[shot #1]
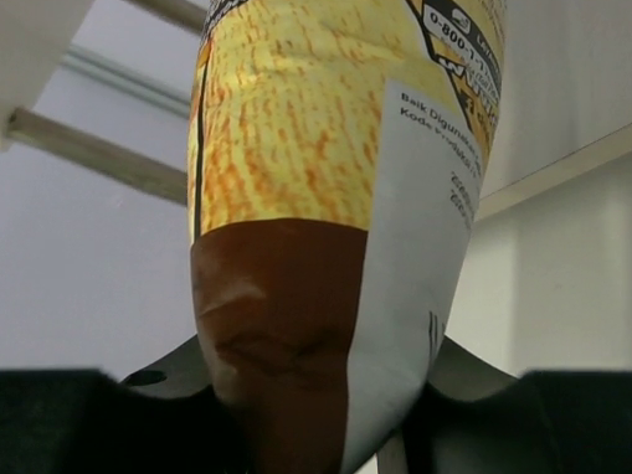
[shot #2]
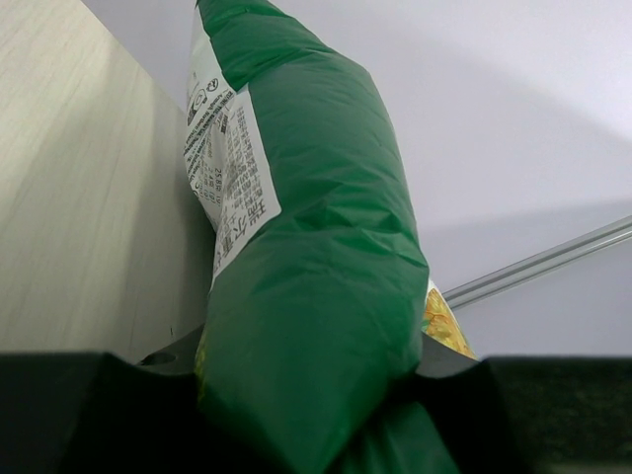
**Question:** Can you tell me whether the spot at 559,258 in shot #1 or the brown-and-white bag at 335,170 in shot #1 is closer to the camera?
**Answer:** brown-and-white bag at 335,170 in shot #1

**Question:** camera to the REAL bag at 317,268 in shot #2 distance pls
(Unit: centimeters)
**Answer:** 7.1

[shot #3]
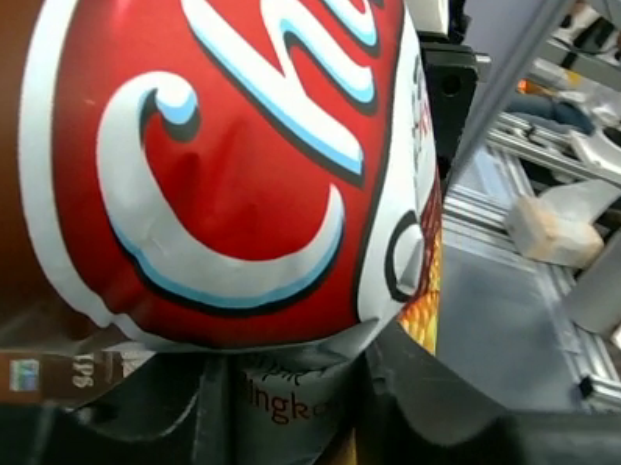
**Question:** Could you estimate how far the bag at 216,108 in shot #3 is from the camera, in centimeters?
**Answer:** 7.5

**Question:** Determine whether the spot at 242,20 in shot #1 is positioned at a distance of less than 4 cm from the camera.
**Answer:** no

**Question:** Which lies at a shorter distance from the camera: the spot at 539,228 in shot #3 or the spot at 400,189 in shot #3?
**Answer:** spot at 400,189 in shot #3

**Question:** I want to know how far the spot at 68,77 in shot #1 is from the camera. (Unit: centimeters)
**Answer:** 74.3

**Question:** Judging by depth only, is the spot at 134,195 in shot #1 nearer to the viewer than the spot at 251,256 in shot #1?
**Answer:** no

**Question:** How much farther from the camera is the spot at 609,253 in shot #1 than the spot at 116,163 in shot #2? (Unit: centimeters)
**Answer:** 9.7

